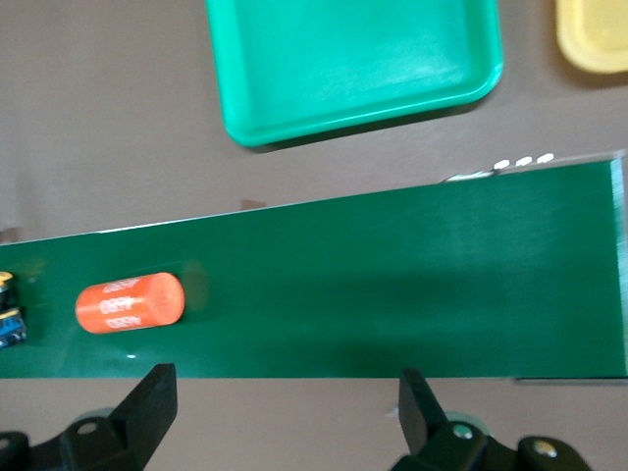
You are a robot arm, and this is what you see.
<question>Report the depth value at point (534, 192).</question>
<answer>0.264 meters</answer>
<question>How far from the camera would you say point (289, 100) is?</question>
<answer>0.377 meters</answer>
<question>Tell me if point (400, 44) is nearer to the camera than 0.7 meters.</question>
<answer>Yep</answer>
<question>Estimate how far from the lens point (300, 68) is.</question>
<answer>0.371 meters</answer>
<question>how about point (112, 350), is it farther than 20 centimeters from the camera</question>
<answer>Yep</answer>
